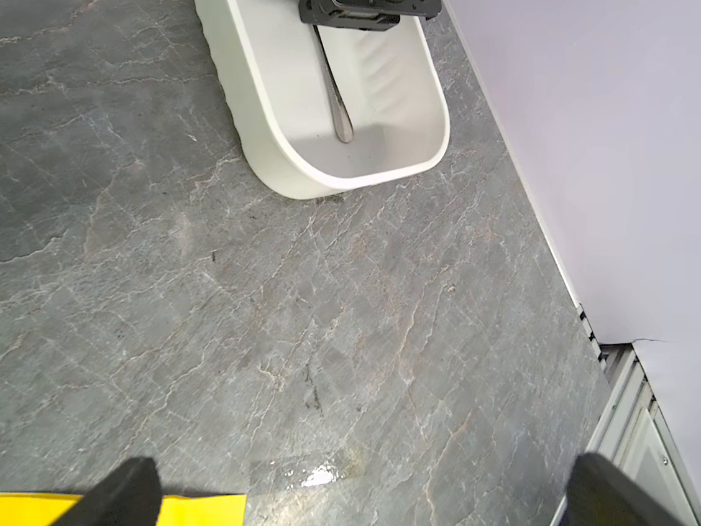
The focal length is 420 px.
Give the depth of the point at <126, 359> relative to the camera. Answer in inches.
9.2 in
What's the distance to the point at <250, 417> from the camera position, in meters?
0.266 m
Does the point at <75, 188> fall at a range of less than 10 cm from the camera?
No
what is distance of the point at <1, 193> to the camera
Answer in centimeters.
21.4 cm
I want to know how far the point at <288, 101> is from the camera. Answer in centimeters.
32.0 cm
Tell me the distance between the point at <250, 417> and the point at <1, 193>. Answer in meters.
0.176 m
